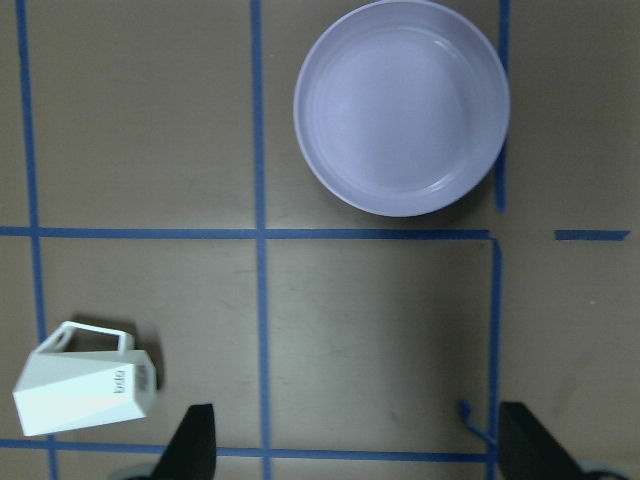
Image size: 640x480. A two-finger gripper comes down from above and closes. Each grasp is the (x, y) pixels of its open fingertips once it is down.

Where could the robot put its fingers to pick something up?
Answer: [[77, 345], [91, 428]]

